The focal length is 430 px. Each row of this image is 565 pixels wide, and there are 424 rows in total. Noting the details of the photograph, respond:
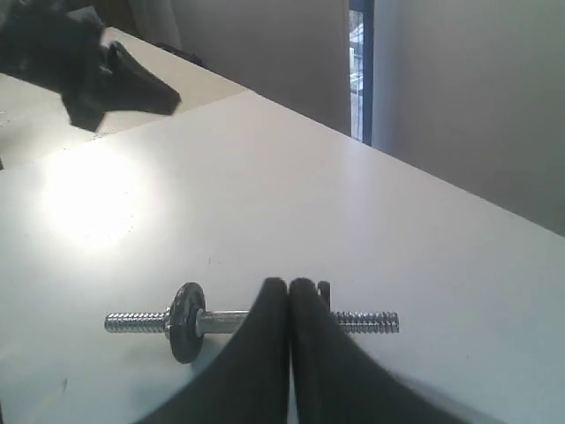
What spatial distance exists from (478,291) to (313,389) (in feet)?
1.88

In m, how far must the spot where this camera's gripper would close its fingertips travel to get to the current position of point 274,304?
0.02

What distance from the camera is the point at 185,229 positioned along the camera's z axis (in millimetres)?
726

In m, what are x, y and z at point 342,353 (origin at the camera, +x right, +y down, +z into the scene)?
(0.011, 0.028, 0.078)

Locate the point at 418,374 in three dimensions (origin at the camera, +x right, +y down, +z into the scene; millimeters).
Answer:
(152, 200, 489)

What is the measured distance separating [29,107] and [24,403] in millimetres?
963

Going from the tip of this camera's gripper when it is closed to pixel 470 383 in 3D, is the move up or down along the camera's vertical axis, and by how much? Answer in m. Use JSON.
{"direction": "down", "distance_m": 0.171}

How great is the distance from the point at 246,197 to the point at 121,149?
36.7 centimetres

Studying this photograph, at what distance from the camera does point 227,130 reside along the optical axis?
1010 mm

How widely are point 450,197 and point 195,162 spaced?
49.7 centimetres

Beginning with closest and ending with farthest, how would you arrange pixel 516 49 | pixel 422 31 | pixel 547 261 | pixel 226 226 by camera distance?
pixel 547 261
pixel 226 226
pixel 516 49
pixel 422 31

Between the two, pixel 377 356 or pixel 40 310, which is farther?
pixel 40 310

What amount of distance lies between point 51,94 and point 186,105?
1.490 feet

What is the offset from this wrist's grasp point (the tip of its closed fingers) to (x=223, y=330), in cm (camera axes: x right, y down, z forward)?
(-6.8, 12.2, 37.7)

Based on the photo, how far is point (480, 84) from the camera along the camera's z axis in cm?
97.5

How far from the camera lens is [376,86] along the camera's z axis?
1.23 metres

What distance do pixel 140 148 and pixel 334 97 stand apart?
2.099ft

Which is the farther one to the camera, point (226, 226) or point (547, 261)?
point (226, 226)

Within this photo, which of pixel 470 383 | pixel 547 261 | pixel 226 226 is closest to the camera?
pixel 470 383

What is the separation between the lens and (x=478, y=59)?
95.7 cm

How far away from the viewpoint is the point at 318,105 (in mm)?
1433

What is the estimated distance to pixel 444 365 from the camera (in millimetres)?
494

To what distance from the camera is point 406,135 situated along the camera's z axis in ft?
3.99

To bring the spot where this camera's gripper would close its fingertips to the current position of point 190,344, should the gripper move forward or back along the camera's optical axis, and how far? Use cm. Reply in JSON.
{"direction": "forward", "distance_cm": 37.1}

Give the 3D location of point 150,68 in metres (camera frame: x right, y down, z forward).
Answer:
(-0.423, -0.404, 1.410)

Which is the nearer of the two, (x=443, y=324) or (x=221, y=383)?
(x=221, y=383)

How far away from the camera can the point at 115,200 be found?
81.4 centimetres
